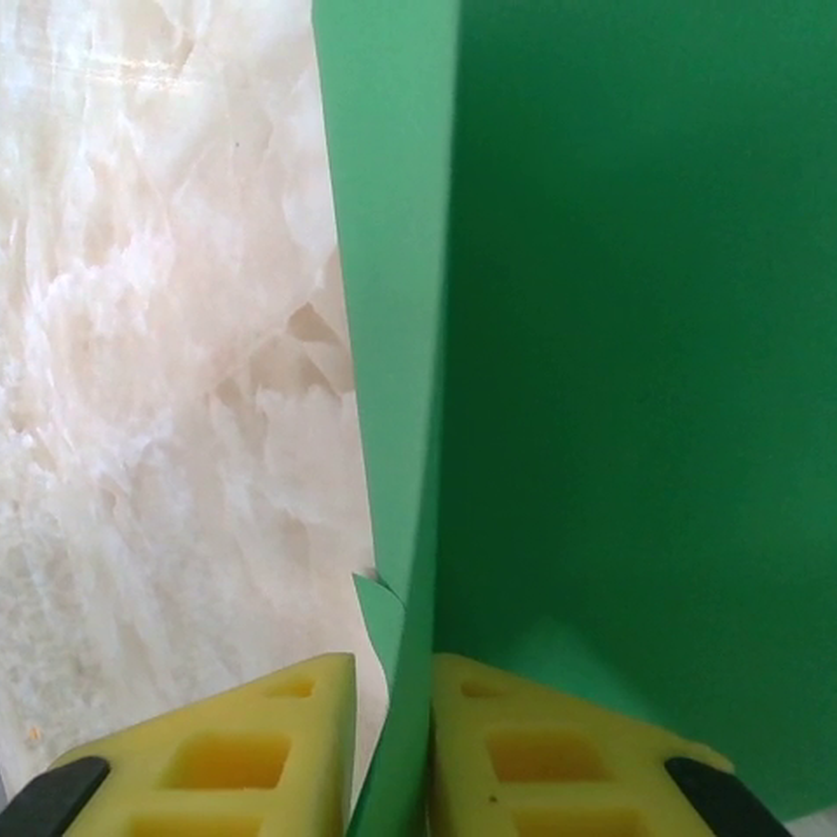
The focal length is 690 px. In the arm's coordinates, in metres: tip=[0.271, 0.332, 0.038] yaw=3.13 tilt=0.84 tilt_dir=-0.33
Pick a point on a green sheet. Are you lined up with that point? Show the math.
Green sheet: pixel (682, 496)
Spot straight below the gripper: (509, 618)
Offset right in the image ≈ 0.026 m
Offset up in the image ≈ 0.025 m
Image right, in the arm's axes = (cos(yaw), sin(yaw)) = (cos(3.13), sin(3.13)) = (-1.000, 0.012)
Image up, in the arm's axes = (-sin(yaw), cos(yaw)) = (-0.012, -1.000)
Move = offset right × image right + offset up × image up = 0.026 × (-1.000, 0.012) + 0.025 × (-0.012, -1.000) = (-0.026, -0.025) m
Target = tip + move = (0.271, 0.332) + (-0.026, -0.025) = (0.245, 0.307) m
Distance to move = √((-0.026)² + (-0.025)²) = 0.036 m
Lined up (within 0.02 m)? 0.036 ≥ 0.02, so no
